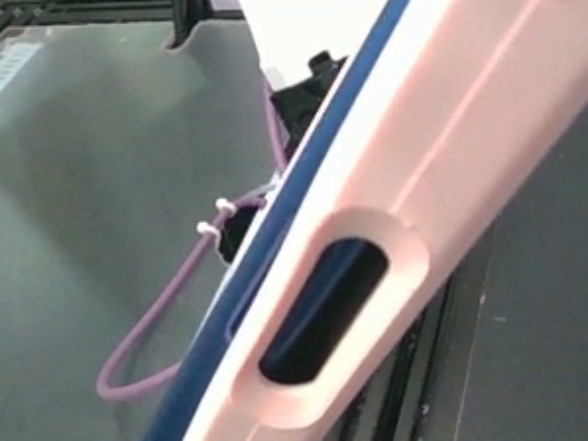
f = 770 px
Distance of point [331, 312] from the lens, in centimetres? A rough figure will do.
~7 cm
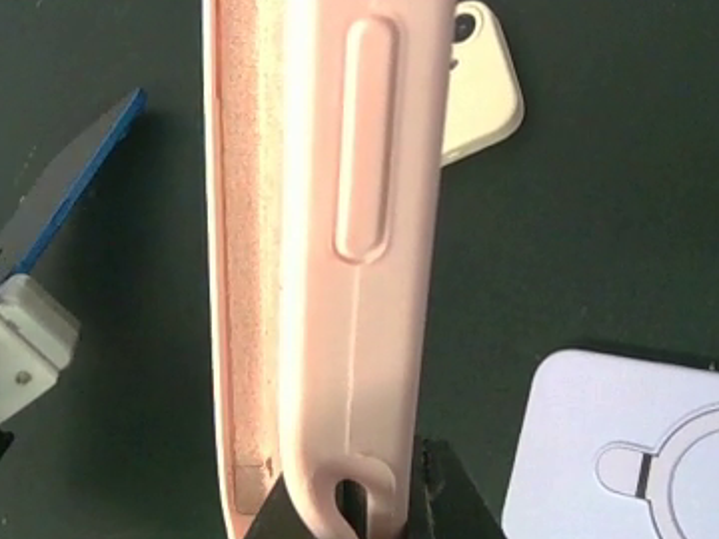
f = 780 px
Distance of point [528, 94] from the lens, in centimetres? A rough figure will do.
~34 cm
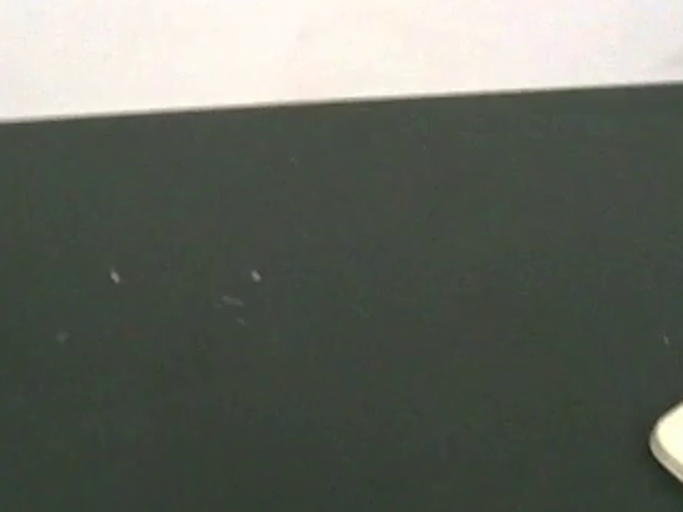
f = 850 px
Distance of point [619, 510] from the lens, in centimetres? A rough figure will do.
~39 cm
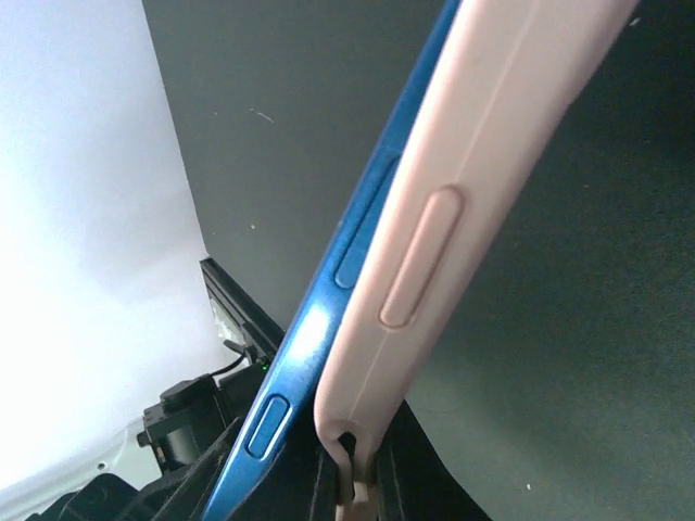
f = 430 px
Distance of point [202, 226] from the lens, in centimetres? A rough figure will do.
~62 cm
